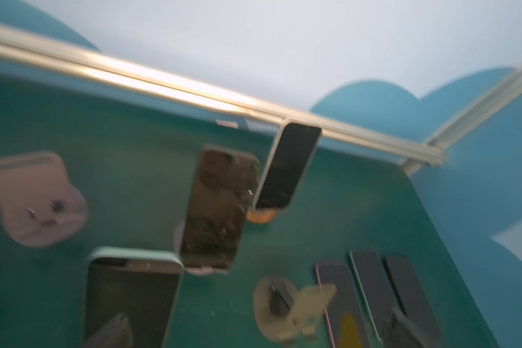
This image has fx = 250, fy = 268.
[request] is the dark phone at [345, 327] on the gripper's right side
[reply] yes
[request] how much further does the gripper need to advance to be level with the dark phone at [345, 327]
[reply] 189 millimeters or so.
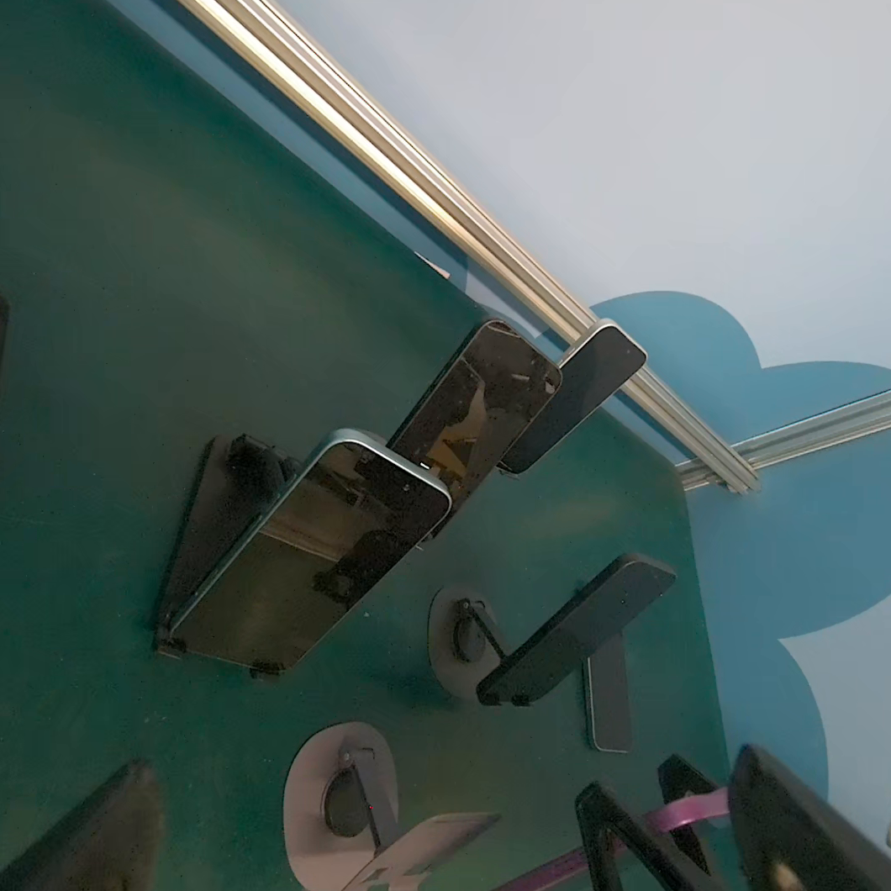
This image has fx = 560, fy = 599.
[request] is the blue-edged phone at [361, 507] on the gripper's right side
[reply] no
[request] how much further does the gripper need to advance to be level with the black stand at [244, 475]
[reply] 246 millimeters or so.
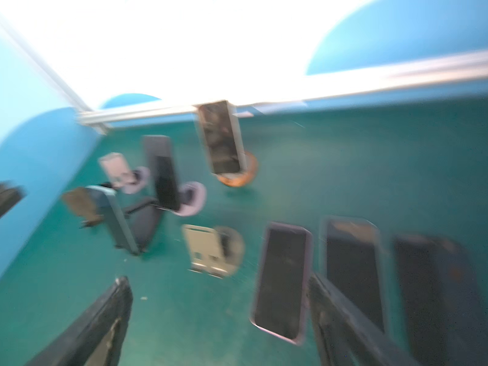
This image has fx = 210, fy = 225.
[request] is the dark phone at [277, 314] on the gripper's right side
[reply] yes
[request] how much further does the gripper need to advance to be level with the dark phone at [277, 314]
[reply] 112 millimeters or so.
